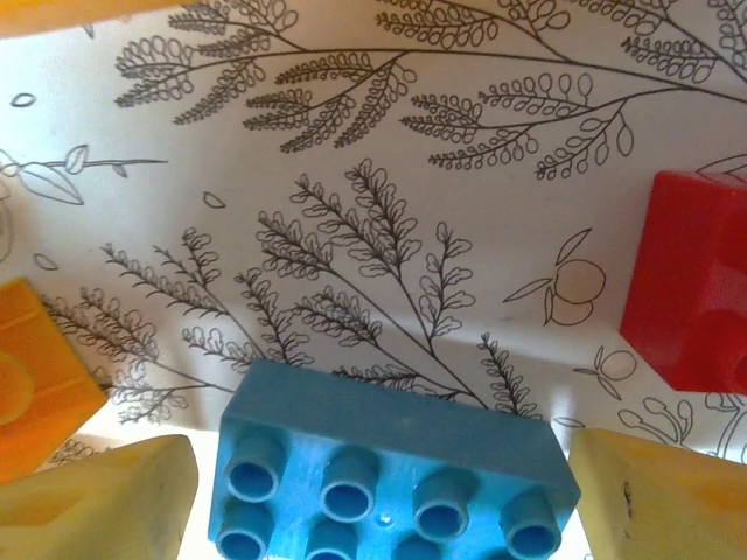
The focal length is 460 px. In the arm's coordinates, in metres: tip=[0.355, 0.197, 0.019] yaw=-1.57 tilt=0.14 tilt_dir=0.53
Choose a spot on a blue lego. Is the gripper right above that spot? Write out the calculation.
Blue lego: pixel (385, 461)
Where the gripper would land: (382, 453)
Offset right in the picture ≈ 0.001 m
Offset up in the picture ≈ 0.008 m
Picture right, in the arm's axes = (cos(yaw), sin(yaw)) = (cos(-1.57), sin(-1.57)) = (0.001, -1.000)
Picture up, in the arm's axes = (-sin(yaw), cos(yaw)) = (1.000, 0.001)
Move = offset right × picture right + offset up × picture up = 0.001 × (0.001, -1.000) + 0.008 × (1.000, 0.001) = (0.008, -0.001) m
Goal = tip + move = (0.355, 0.197) + (0.008, -0.001) = (0.363, 0.196) m
Distance to move = √(0.008² + (-0.001)²) = 0.008 m
Lined up (within 0.02 m)? 0.008 < 0.02, so yes
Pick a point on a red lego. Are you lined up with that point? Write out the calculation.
Red lego: pixel (689, 292)
Where the gripper would land: (382, 453)
Offset right in the picture ≈ 0.048 m
Offset up in the picture ≈ 0.039 m
Picture right, in the arm's axes = (cos(yaw), sin(yaw)) = (cos(-1.57), sin(-1.57)) = (0.001, -1.000)
Picture up, in the arm's axes = (-sin(yaw), cos(yaw)) = (1.000, 0.001)
Move = offset right × picture right + offset up × picture up = 0.048 × (0.001, -1.000) + 0.039 × (1.000, 0.001) = (0.039, -0.048) m
Goal = tip + move = (0.355, 0.197) + (0.039, -0.048) = (0.394, 0.149) m
Distance to move = √(0.039² + (-0.048)²) = 0.062 m
Lined up (within 0.02 m)? 0.062 ≥ 0.02, so no
